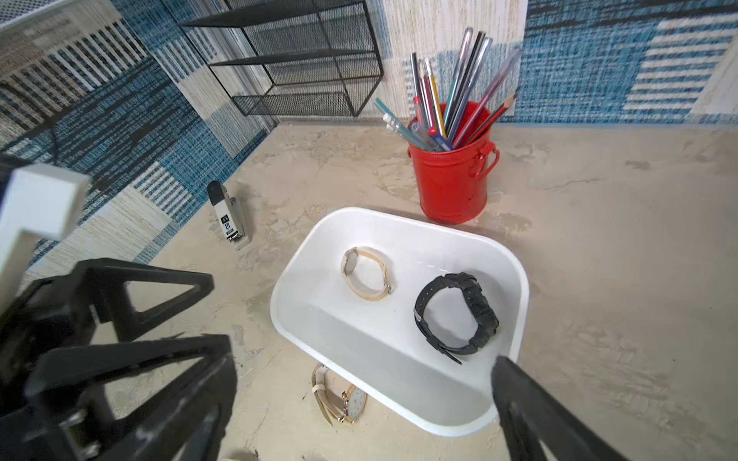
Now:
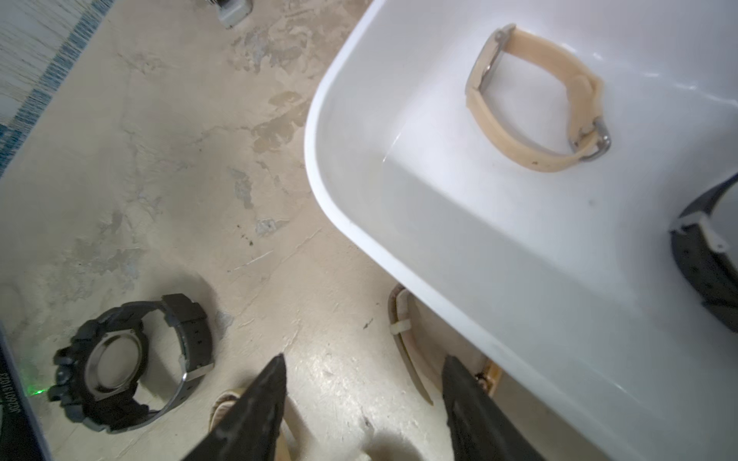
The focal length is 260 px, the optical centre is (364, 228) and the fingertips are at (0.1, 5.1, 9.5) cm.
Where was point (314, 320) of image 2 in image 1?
[276, 403]
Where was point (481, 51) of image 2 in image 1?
[342, 258]
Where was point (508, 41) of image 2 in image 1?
[356, 252]
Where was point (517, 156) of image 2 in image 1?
[362, 296]
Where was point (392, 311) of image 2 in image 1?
[313, 381]
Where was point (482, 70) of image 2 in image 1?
[343, 264]
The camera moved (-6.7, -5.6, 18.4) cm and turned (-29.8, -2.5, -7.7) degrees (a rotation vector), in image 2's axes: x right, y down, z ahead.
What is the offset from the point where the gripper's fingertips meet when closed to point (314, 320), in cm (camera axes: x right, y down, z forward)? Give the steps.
In image 1: (276, 403)
Lens distortion: small, but non-square pixels can throw off triangulation
Depth ≈ 16.7 cm
Right of the camera ≈ -3.2 cm
Down from the camera ≈ 5.5 cm
Offset = (right, down, depth) − fingertips = (-3.2, 5.5, 16.7) − (0.1, 5.1, 9.5) = (-3.3, 0.4, 7.2) cm
Between the fingers? no
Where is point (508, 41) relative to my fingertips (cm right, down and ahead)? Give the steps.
In image 1: (356, 252)
Lens distortion: small
With the camera's turn undone = (356, 252) rotated by (29.8, 2.5, 7.7) degrees = (374, 109)
Parallax in x = 374 − 508 = -134 px
Pixels from centre = 374 − 364 = 10 px
Depth = (focal length × move right − pixels from centre × move ahead) ÷ parallax = (260 × (-6.7) − 10 × 18.4) ÷ (-134) = (-1742 − 184) ÷ (-134) = -1926 ÷ (-134) = 14.4 cm
Right of the camera ≈ 8.1 cm
Down from the camera ≈ -9.7 cm
Offset = (right, down, depth) − fingertips = (8.1, -9.7, 14.4) − (0.1, 5.1, 9.5) = (8.0, -14.8, 4.9) cm
Between the fingers? no
